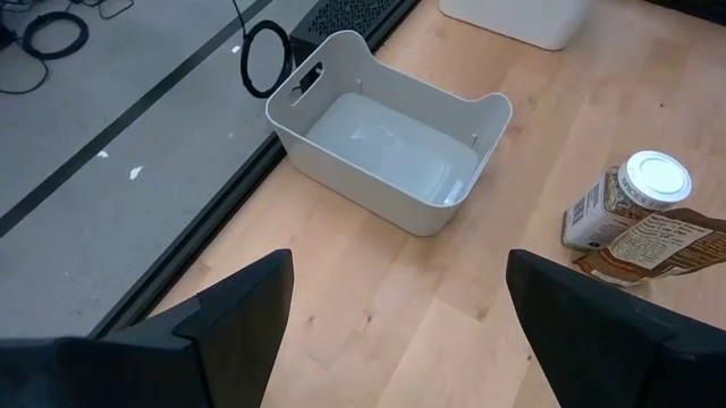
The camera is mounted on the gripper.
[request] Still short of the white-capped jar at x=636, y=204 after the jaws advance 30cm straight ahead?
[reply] no
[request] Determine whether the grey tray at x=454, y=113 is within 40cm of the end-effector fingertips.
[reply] yes
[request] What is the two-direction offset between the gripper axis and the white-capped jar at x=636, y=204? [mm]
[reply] right by 187, down by 33
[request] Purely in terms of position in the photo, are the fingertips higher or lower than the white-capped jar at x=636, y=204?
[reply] lower
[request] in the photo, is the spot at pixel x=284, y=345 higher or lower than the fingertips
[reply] lower
